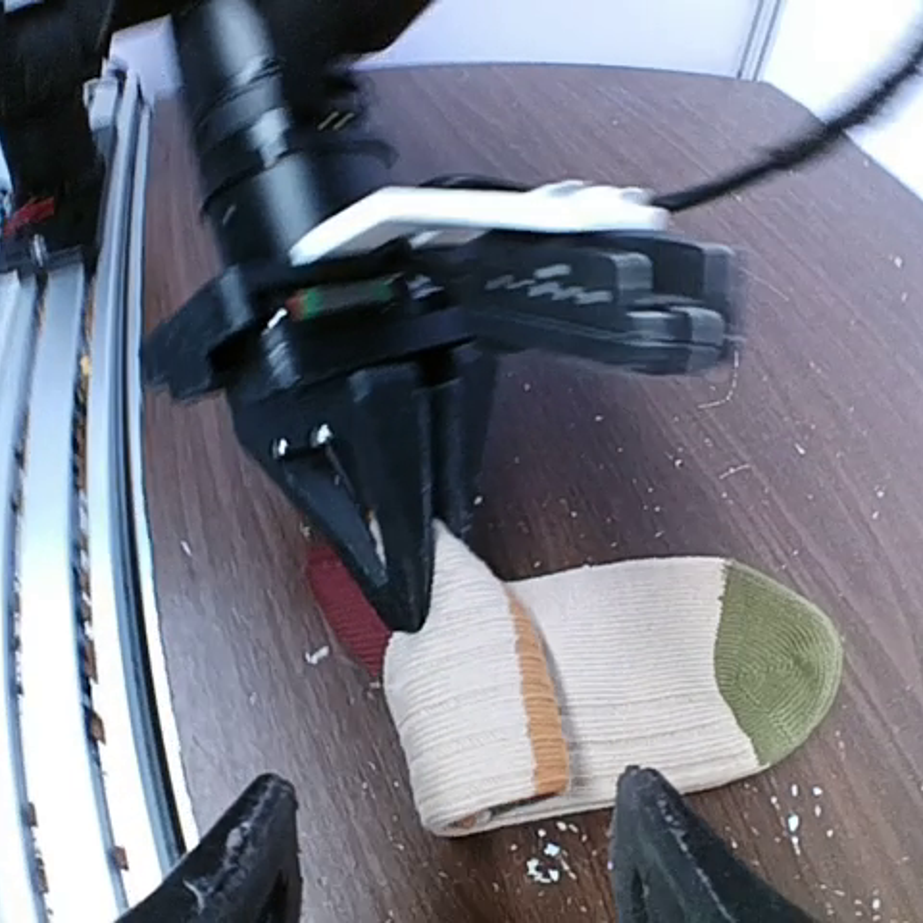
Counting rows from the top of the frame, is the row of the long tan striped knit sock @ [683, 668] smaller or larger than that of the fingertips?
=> Smaller
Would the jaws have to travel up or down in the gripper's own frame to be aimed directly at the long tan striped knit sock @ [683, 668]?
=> Down
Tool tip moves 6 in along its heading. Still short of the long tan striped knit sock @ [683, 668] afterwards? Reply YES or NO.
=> NO
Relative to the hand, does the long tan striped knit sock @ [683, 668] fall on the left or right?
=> Right
